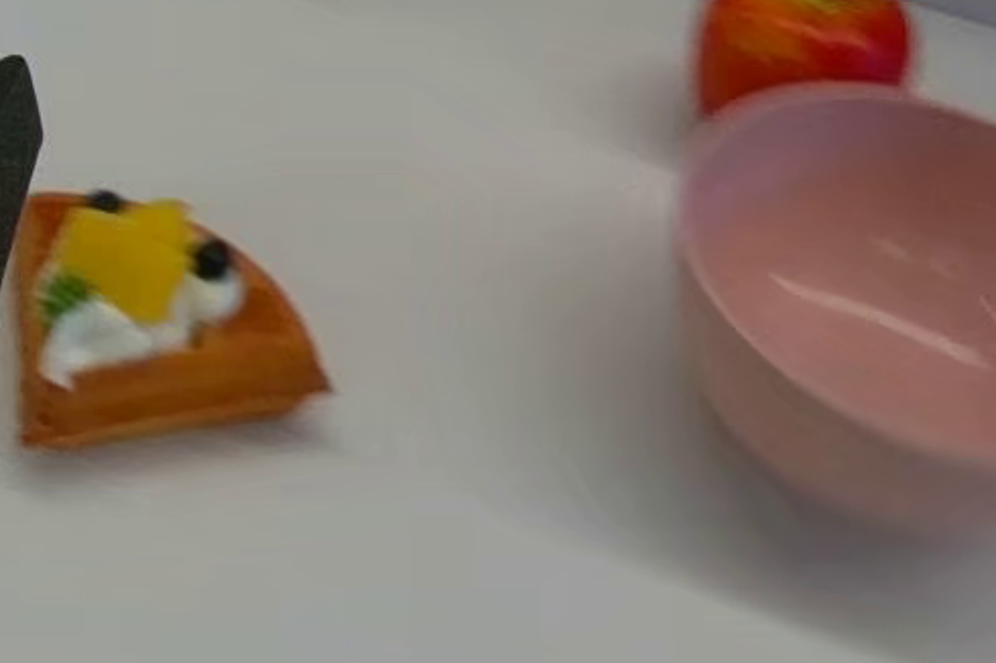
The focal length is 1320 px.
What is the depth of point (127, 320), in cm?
37.1
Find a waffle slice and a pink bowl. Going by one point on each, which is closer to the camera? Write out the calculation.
Waffle slice: pixel (157, 320), depth ≈ 37.3 cm
Pink bowl: pixel (899, 312), depth ≈ 44.1 cm
Comparison: 37.3 < 44.1
Closer to the camera: waffle slice
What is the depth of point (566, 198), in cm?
49.7
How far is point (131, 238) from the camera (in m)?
0.383
